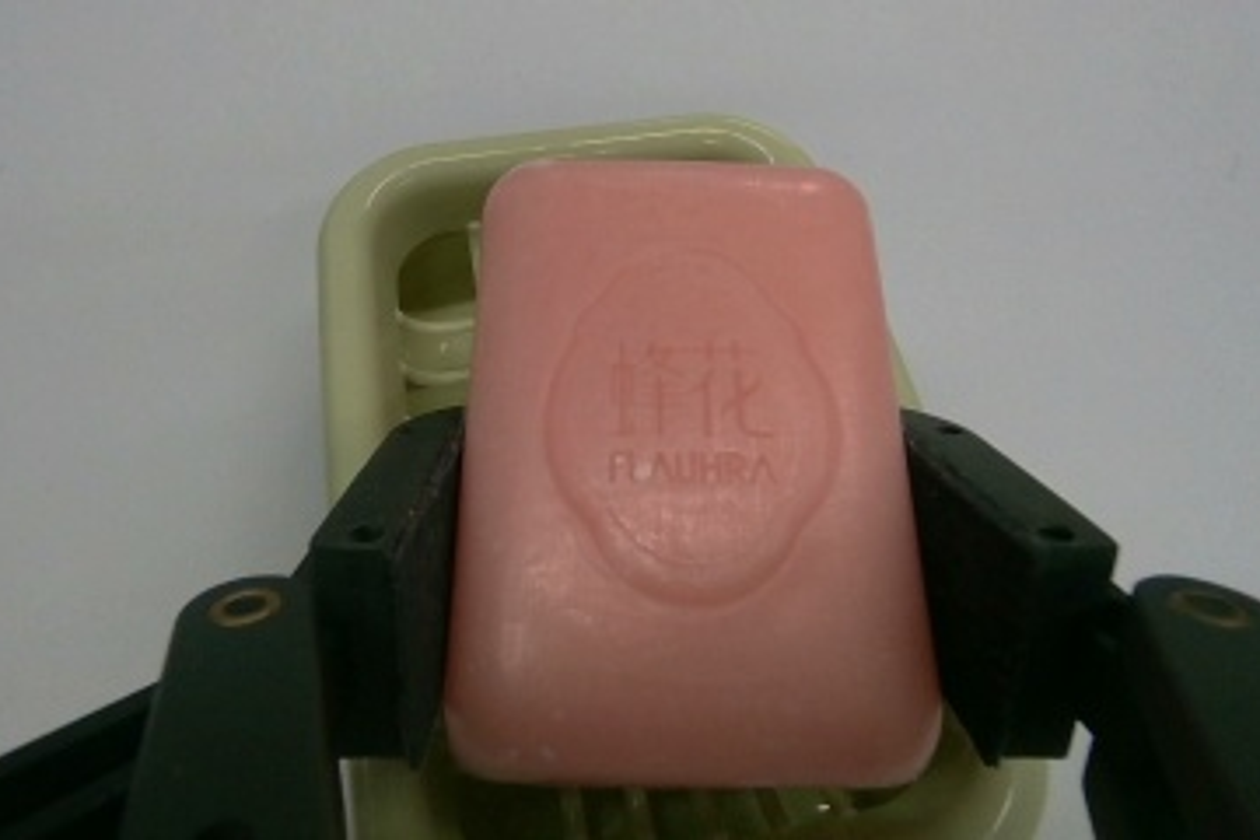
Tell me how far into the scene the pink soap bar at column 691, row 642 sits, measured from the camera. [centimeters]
6.7 centimeters.
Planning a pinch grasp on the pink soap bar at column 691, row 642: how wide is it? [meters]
0.044 meters.
